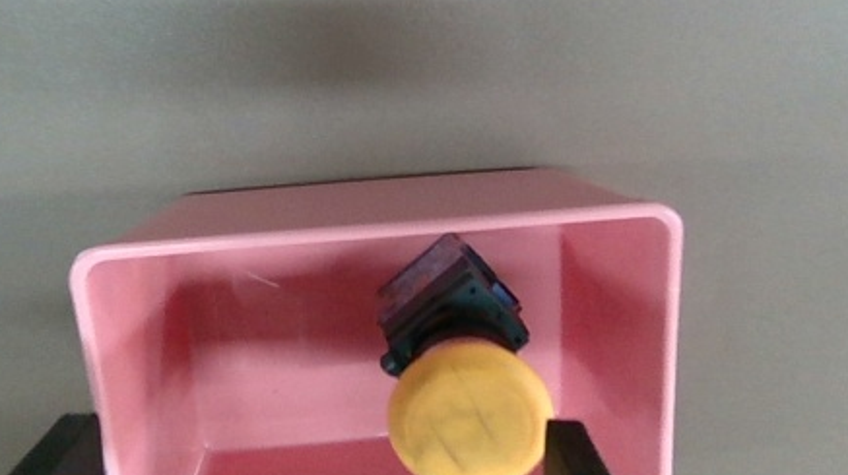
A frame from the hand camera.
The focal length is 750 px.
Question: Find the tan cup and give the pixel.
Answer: No tan cup in view, so I can't say.

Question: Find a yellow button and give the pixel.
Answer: 466,419

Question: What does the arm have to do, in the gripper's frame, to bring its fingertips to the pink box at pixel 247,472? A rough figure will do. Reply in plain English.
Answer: That's 1 inch to the left, 2 inches down and 3 inches forward.

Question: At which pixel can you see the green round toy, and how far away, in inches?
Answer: No green round toy in view, so I can't say.

